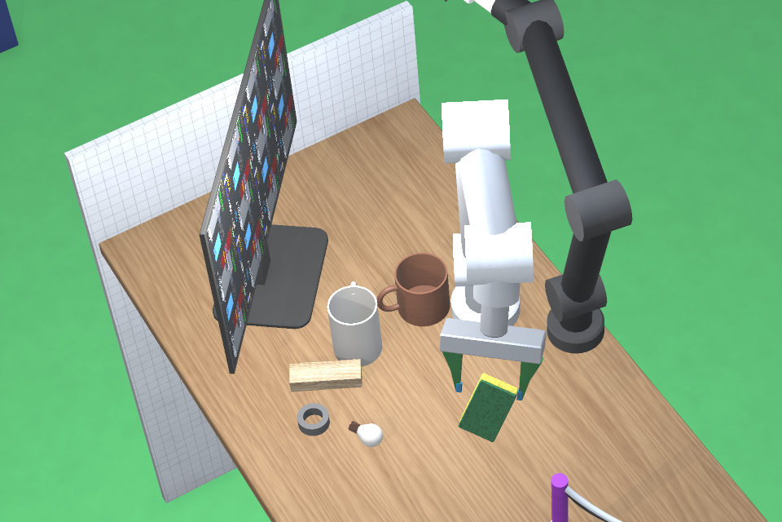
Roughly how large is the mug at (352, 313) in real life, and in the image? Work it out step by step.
Actual size ~ 11.9 cm
Edges: (349, 286), (359, 358)
Size in pixels = sqrt((359 - 349)**2 + (358 - 286)**2) = 73 px
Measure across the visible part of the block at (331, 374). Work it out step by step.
Actual size ~ 11.9 cm
Edges: (289, 377), (361, 373)
Size in pixels = sqrt((361 - 289)**2 + (377 - 373)**2) = 72 px
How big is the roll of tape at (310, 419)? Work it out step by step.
Actual size ~ 4.9 cm
Edges: (298, 422), (328, 417)
Size in pixels = sqrt((328 - 298)**2 + (422 - 417)**2) = 30 px
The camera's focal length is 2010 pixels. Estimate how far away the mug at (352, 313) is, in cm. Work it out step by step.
Depth = focal length * actual size / size in pixels = 2010 * 11.9 / 73 = 327.7 cm
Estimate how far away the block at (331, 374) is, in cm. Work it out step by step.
Depth = focal length * actual size / size in pixels = 2010 * 11.9 / 72 = 332.2 cm
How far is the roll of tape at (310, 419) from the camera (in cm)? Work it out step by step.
Depth = focal length * actual size / size in pixels = 2010 * 4.9 / 30 = 328.3 cm
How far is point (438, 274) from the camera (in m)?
3.377
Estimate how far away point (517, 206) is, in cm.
462.2
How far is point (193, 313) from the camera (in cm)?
341.7
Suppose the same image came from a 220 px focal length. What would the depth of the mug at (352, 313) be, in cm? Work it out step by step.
Depth = focal length * actual size / size in pixels = 220 * 11.9 / 73 = 35.9 cm
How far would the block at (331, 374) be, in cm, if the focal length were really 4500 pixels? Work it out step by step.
Depth = focal length * actual size / size in pixels = 4500 * 11.9 / 72 = 743.8 cm
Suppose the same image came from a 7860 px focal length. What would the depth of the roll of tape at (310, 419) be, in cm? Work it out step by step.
Depth = focal length * actual size / size in pixels = 7860 * 4.9 / 30 = 1283.8 cm
